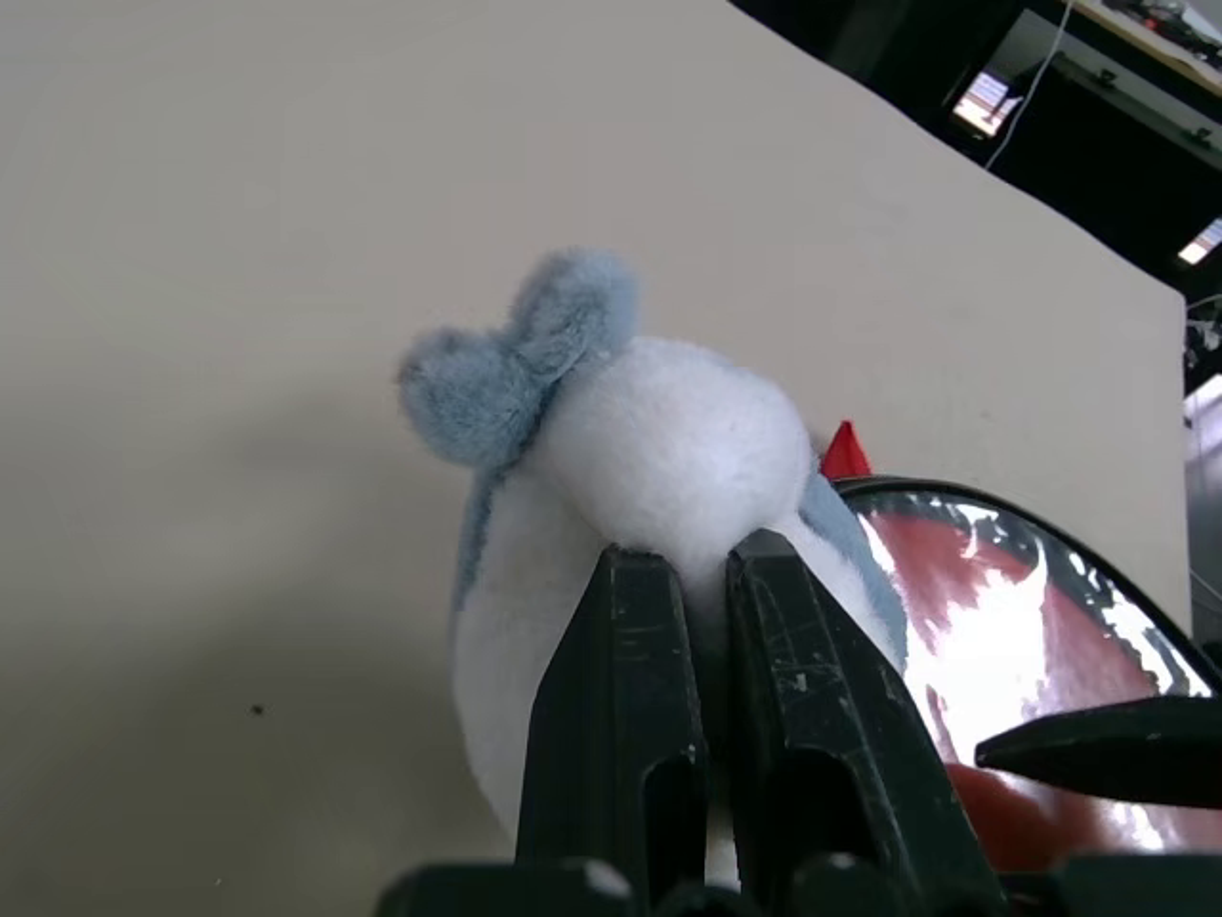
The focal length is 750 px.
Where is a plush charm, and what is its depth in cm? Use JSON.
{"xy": [600, 434], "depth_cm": 9.3}
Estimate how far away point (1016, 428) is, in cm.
30.5
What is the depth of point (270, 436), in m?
0.17
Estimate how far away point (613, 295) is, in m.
0.10
